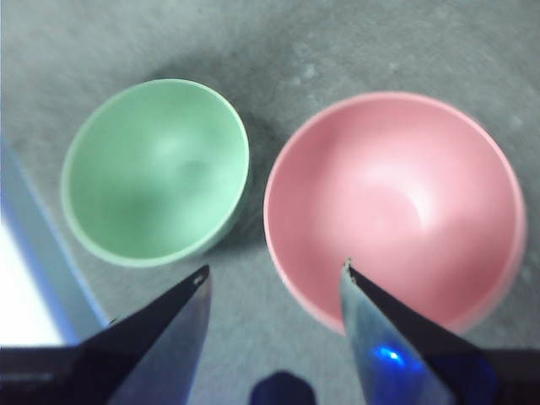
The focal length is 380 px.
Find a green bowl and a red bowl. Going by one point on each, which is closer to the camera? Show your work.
Green bowl: pixel (156, 164), depth ≈ 35.3 cm
Red bowl: pixel (391, 181), depth ≈ 30.2 cm
Compare the depths: 30.2 < 35.3
Answer: red bowl
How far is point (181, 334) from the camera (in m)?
0.090
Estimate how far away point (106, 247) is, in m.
0.271
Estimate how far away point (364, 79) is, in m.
0.347
